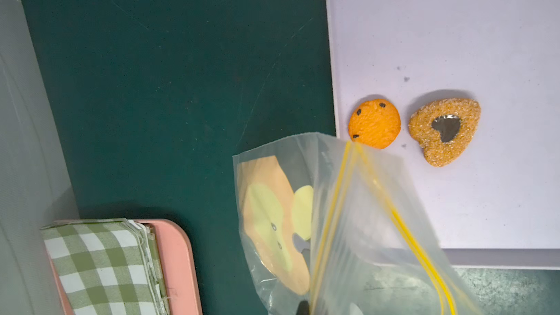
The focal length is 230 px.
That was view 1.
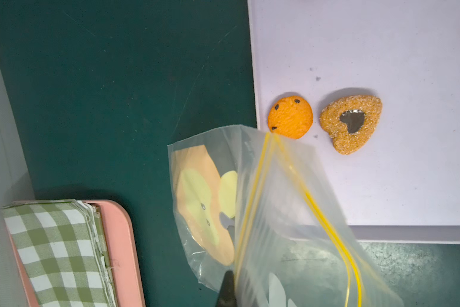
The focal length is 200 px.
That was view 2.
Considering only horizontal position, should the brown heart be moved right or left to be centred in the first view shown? left
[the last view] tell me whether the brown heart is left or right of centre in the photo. right
